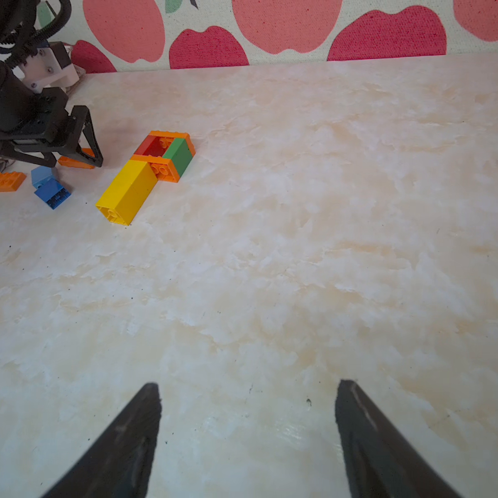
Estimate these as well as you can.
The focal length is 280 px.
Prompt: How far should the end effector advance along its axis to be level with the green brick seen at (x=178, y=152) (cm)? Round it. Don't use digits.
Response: thirty-two centimetres

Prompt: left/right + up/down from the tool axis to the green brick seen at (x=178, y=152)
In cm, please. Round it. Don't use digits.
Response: left nine centimetres / up two centimetres

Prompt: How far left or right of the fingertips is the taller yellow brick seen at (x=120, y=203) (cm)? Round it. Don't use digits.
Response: left sixteen centimetres

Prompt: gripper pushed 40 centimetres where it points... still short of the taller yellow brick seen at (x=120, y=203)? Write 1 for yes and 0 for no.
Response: 0

